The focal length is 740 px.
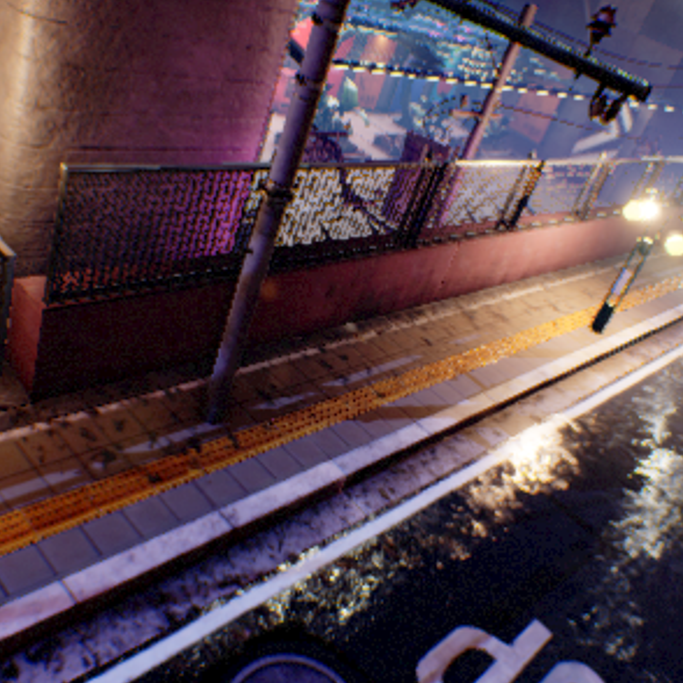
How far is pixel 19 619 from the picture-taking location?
193 inches

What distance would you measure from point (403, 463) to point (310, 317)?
2.10 m

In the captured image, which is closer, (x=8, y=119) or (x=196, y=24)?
(x=8, y=119)

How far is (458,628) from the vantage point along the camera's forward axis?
627cm

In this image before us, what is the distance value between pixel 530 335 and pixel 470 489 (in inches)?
152

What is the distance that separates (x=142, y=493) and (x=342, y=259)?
11.7 feet

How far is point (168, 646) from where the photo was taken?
531cm

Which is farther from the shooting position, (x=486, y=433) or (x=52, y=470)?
(x=486, y=433)

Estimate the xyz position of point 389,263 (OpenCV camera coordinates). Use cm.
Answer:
(61, -98, 933)

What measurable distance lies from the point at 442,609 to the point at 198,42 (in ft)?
19.4

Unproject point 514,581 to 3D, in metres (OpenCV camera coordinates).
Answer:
(1.63, 2.25, 6.94)

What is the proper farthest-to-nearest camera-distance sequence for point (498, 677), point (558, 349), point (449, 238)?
1. point (558, 349)
2. point (449, 238)
3. point (498, 677)

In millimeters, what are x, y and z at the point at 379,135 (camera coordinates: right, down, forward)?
(2022, -10663, 38454)

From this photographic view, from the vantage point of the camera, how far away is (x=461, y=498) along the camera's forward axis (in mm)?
7707

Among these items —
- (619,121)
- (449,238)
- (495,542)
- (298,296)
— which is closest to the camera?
(495,542)

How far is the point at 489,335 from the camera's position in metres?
10.6

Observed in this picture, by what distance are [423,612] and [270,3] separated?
6253 mm

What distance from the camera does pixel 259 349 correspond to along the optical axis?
835cm

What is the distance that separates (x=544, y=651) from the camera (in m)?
6.35

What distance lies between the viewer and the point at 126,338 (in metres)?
6.86

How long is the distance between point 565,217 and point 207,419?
854cm

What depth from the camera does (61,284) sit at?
596 cm

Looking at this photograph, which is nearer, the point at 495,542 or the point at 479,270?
the point at 495,542
